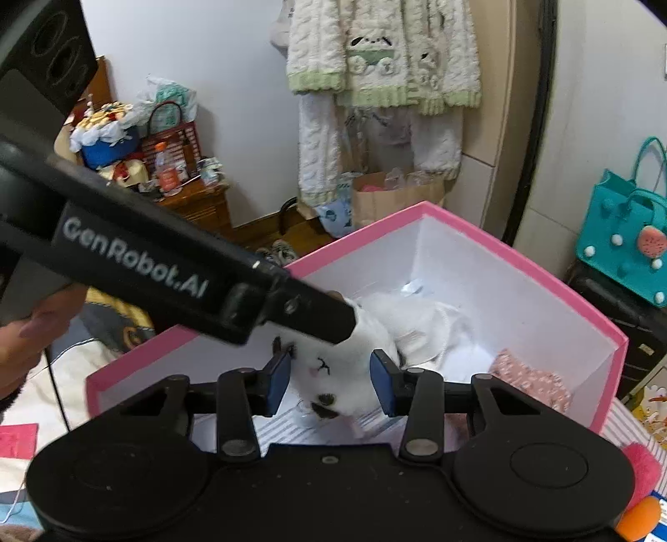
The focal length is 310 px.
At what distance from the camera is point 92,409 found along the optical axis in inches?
4.87

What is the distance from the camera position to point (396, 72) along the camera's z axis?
0.639 meters

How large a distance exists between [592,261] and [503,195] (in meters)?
0.548

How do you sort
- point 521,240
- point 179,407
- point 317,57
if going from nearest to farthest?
point 179,407, point 317,57, point 521,240

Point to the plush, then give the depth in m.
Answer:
(333,375), 0.159 m

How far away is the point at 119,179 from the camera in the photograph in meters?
0.811

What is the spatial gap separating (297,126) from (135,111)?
2.472 feet

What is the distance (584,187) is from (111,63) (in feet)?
5.192

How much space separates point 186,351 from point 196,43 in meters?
1.242

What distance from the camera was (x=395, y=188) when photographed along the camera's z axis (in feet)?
3.293

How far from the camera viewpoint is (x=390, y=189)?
3.330ft

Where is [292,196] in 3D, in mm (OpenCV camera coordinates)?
(-182, -469, 1527)

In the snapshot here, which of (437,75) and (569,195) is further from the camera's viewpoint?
(437,75)

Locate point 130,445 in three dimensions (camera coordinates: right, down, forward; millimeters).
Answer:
(-42, 33, 49)

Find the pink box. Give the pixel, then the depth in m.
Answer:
[479, 264], 0.234 m

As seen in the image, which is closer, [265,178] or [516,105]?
[516,105]

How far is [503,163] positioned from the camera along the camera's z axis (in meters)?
0.900

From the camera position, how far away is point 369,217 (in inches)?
39.01

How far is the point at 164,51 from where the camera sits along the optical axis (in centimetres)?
78.0
